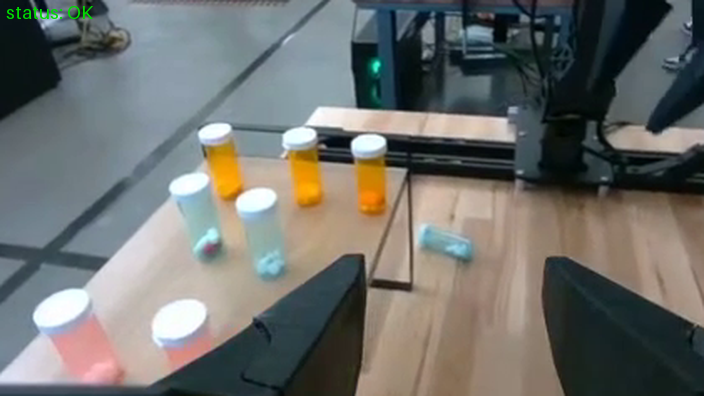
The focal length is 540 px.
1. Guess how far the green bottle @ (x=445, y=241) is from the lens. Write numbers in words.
sixty-one centimetres
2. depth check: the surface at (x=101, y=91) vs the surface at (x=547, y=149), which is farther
the surface at (x=101, y=91)
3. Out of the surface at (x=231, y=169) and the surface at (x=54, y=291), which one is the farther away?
the surface at (x=54, y=291)
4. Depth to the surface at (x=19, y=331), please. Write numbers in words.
one hundred seventy-eight centimetres
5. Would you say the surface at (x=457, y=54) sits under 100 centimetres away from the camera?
no
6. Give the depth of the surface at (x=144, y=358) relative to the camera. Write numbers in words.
thirty-four centimetres
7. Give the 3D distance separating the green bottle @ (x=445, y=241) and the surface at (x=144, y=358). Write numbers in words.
thirty-five centimetres
